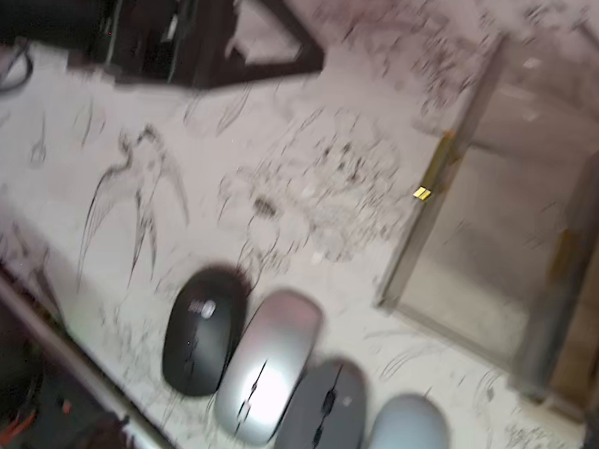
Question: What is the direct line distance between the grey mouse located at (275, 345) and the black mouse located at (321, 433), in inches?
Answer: 2.8 inches

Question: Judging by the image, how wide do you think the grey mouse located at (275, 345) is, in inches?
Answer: 2.2 inches

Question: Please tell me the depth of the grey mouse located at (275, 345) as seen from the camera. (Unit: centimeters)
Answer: 38.2 centimeters

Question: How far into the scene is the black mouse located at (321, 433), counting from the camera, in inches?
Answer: 14.0 inches

